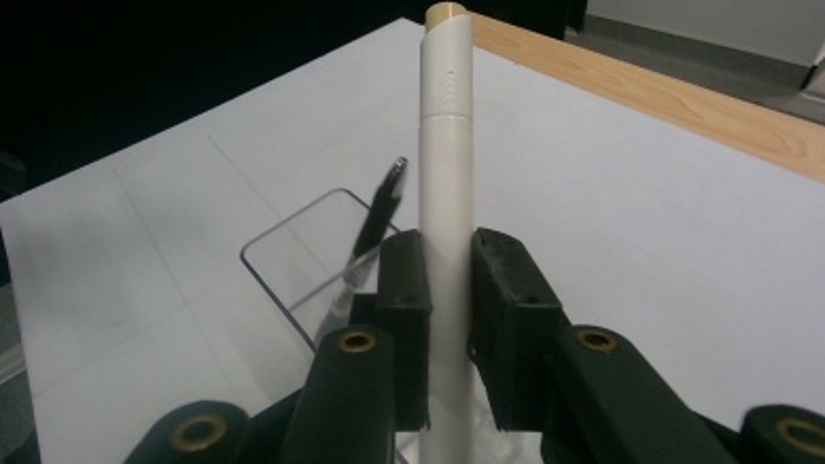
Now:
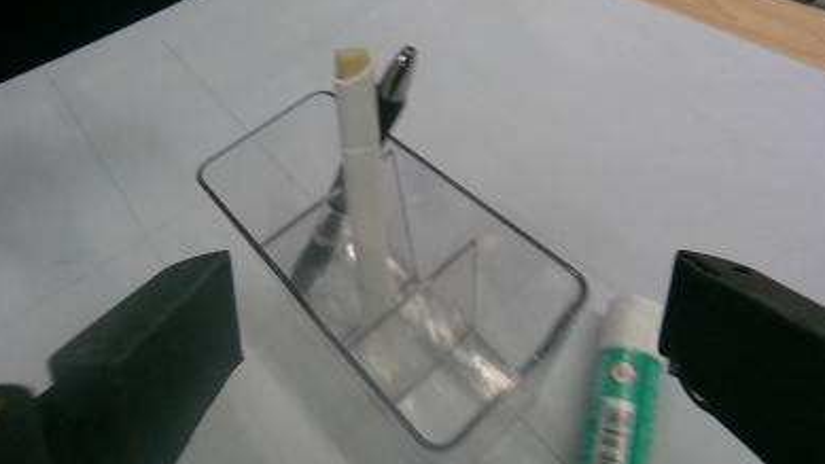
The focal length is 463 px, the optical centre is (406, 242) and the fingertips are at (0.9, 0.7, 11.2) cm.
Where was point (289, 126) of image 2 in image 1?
[313, 215]
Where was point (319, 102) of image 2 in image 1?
[338, 197]
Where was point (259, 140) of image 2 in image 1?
[291, 227]
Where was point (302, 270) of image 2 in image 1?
[320, 334]
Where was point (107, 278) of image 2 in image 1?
[150, 339]
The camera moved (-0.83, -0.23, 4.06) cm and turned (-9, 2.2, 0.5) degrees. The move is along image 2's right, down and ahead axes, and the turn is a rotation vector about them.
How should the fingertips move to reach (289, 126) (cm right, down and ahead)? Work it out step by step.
Same point in image 1: (313, 215)
Lens distortion: small, but the point shifts too little to triangulate reliably
Estimated depth ≈ 18.0 cm
Right of the camera = (x - centre x) · depth / focal length = (289 - 406) · 18.0 / 463 = -4.5 cm
Down from the camera = (y - centre y) · depth / focal length = (126 - 242) · 18.0 / 463 = -4.5 cm
Offset = (right, down, depth) - fingertips = (-4.5, -4.5, 18.0) - (0.9, 0.7, 11.2) = (-5.4, -5.2, 6.8) cm
Between the fingers? no
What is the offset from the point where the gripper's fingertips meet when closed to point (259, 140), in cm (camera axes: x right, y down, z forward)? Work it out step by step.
Same point in image 1: (291, 227)
Lens distortion: small
Corrected for the turn = (291, 227) rotated by (9, -2.2, -0.5) degrees = (269, 154)
Parallax in y = 154 - 140 = 14 px
Pixels from centre = 154 - 242 = -88 px
Depth = (focal length · move down - pixels from centre · move ahead) / parallax = (463 · (-0.23) - (-88) · 4.06) / 14 = (-106.49 - (-357.28)) / 14 = 250.79 / 14 = 17.9 cm
Right of the camera = (x - centre x) · depth / focal length = (259 - 406) · 17.9 / 463 = -5.7 cm
Down from the camera = (y - centre y) · depth / focal length = (140 - 242) · 17.9 / 463 = -3.9 cm
Offset = (right, down, depth) - fingertips = (-5.7, -3.9, 17.9) - (0.9, 0.7, 11.2) = (-6.6, -4.6, 6.7) cm
Between the fingers? no
